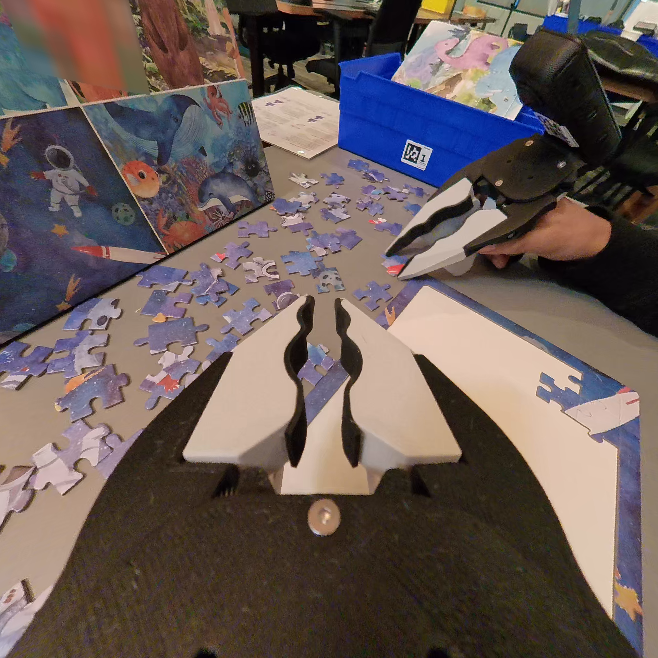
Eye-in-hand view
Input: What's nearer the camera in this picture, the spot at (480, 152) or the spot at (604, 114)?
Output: spot at (604, 114)
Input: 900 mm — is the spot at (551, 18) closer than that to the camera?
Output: no
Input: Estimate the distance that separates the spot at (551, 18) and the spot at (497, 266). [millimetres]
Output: 2401
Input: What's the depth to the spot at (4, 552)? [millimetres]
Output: 130
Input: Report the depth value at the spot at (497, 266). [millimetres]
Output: 309
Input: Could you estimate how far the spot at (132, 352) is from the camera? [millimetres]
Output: 199
